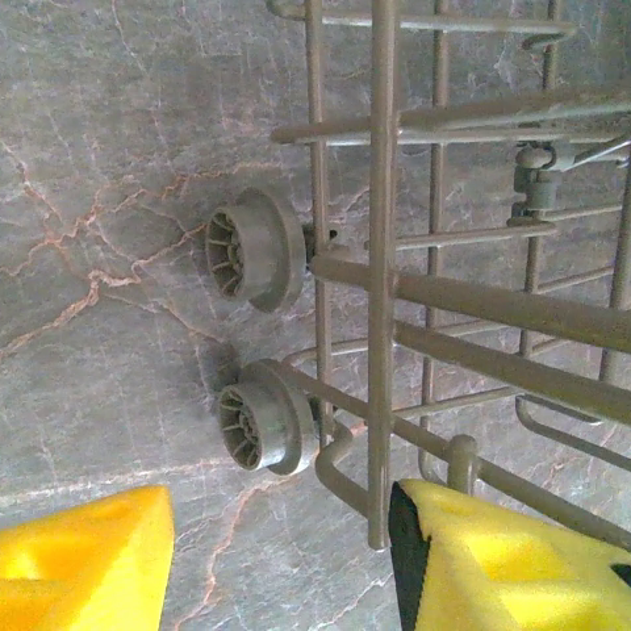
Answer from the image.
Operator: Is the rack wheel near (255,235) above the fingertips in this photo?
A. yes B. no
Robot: A. yes
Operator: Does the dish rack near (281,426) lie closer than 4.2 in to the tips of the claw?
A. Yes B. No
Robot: A. Yes
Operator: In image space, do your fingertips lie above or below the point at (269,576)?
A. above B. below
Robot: A. above
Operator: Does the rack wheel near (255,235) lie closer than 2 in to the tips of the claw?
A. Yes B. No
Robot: B. No
